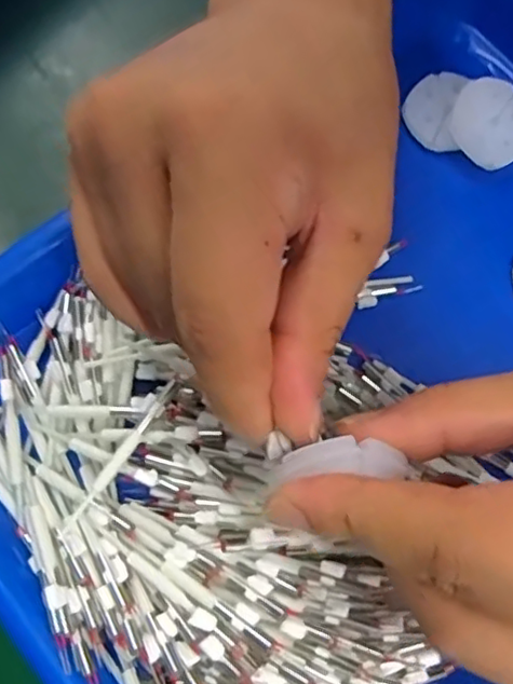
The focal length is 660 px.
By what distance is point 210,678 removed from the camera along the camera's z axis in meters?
0.21

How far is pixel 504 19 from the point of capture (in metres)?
0.30

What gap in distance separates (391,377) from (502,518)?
0.432 feet

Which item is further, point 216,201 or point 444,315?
point 444,315

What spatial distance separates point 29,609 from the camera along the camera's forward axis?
0.774 ft

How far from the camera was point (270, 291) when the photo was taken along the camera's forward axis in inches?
6.10

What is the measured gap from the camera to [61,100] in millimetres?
319

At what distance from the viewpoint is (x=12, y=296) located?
27.2 centimetres

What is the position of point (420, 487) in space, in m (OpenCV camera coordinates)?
(0.038, 0.033, 0.146)

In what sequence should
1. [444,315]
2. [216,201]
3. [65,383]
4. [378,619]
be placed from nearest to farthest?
[216,201], [378,619], [65,383], [444,315]

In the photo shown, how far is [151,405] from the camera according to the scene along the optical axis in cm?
24.5

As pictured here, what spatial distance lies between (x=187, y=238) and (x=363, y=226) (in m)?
0.05

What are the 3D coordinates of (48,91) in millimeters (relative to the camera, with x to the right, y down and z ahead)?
(-96, -117, 320)

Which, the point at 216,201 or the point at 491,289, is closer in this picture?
the point at 216,201

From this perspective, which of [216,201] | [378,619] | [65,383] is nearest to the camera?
[216,201]

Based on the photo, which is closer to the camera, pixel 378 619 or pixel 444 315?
pixel 378 619

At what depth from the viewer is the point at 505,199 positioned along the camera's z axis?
0.30 meters

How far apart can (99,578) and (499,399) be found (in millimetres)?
149

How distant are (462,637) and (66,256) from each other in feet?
0.67

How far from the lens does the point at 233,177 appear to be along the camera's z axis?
143mm

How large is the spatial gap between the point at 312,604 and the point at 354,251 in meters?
0.12

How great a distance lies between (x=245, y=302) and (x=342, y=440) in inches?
1.71

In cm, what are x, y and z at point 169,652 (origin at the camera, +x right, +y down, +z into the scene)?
(-2.7, 10.1, 21.4)
